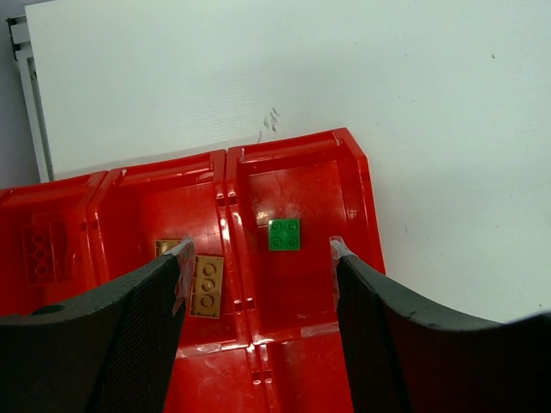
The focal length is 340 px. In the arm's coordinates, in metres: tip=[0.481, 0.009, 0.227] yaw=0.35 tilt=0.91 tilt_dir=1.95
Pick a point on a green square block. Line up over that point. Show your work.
Green square block: pixel (284, 231)
Where the gripper would land: (277, 231)
Error right in the image ≈ 0.008 m
Error up in the image ≈ 0.000 m
Image right, in the arm's axes = (cos(yaw), sin(yaw)) = (cos(0.35), sin(0.35)) = (0.939, 0.343)
Image up, in the arm's axes = (-sin(yaw), cos(yaw)) = (-0.343, 0.939)
Move = error right × image right + error up × image up = 0.008 × (0.939, 0.343) + 0.000 × (-0.343, 0.939) = (0.008, 0.003) m
New position = tip + move = (0.481, 0.009) + (0.008, 0.003) = (0.489, 0.012) m
Distance to move = √(0.008² + 0.003²) = 0.009 m
Already lined up (within 0.02 m)? 0.009 < 0.02, so yes
